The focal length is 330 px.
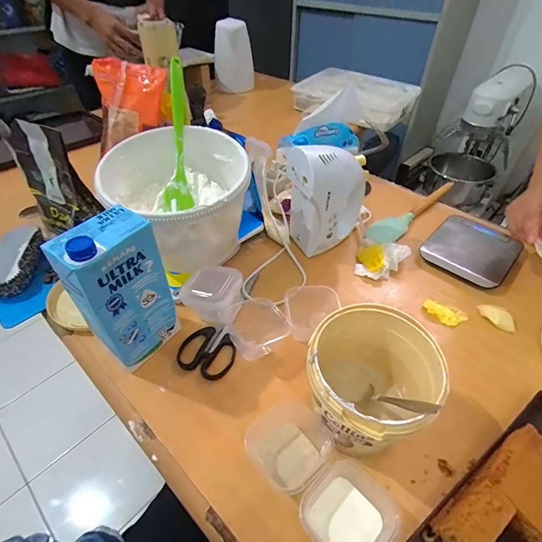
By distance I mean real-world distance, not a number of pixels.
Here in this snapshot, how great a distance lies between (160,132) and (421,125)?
2.17 m

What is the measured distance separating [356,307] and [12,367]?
165.3 centimetres

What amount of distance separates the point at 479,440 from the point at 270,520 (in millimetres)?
259

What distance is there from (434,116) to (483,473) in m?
2.35

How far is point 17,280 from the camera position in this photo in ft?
1.71

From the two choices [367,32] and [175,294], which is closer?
[175,294]

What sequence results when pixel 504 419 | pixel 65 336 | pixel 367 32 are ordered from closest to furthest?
pixel 504 419 → pixel 65 336 → pixel 367 32

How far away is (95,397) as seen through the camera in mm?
1835

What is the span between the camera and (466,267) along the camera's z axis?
0.58 m

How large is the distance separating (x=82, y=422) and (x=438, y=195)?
2030mm

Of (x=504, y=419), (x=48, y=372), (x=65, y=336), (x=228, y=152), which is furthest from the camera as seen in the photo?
(x=48, y=372)

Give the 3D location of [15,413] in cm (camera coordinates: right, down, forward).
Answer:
(-126.1, 70.1, 163.8)

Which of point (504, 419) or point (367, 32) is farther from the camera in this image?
point (367, 32)

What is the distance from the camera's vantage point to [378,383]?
411 mm

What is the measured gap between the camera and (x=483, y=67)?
181.3 centimetres

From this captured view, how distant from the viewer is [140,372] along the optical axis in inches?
17.66

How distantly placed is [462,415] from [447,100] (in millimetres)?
2168

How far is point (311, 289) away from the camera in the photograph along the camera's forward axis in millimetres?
491

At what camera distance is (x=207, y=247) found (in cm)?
48.2

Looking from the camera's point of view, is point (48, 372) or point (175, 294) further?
point (48, 372)

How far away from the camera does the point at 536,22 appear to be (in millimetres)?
1571

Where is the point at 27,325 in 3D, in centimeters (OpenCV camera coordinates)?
(-101.5, 22.7, 138.5)

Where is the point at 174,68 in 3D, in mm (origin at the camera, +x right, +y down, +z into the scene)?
(-154, -324, 531)
